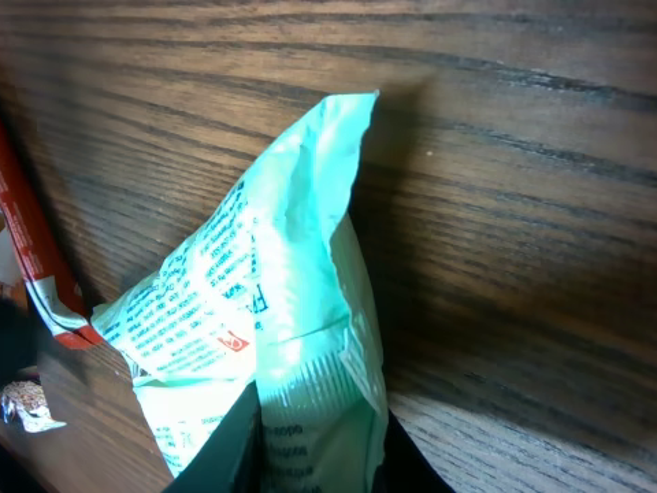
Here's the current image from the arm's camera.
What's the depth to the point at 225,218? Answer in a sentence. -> The point at 225,218 lies at roughly 8.2 cm from the camera.
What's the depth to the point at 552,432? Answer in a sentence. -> The point at 552,432 lies at roughly 8.4 cm from the camera.
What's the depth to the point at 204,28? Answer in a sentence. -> The point at 204,28 lies at roughly 9.3 cm from the camera.
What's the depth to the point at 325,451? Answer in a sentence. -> The point at 325,451 lies at roughly 7.1 cm from the camera.
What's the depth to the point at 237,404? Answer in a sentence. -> The point at 237,404 lies at roughly 8.0 cm from the camera.
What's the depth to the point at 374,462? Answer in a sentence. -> The point at 374,462 lies at roughly 7.2 cm from the camera.
